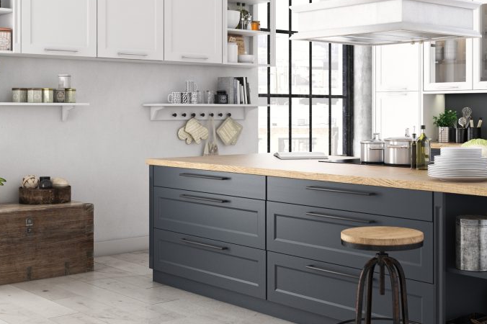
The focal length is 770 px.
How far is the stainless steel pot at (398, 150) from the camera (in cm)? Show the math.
Opposite edges: (383, 152), (412, 152)
Physical size ≈ 15.9 cm
Size in pixels = 412 - 383 = 29 px
Distance from the camera = focal length × physical size / size in pixels = 770 × 15.9 / 29 = 422.2 cm
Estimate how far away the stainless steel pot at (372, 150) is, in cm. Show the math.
Opposite edges: (376, 136), (376, 164)
Physical size ≈ 15.9 cm
Size in pixels = 164 - 136 = 28 px
Distance from the camera = focal length × physical size / size in pixels = 770 × 15.9 / 28 = 437.2 cm
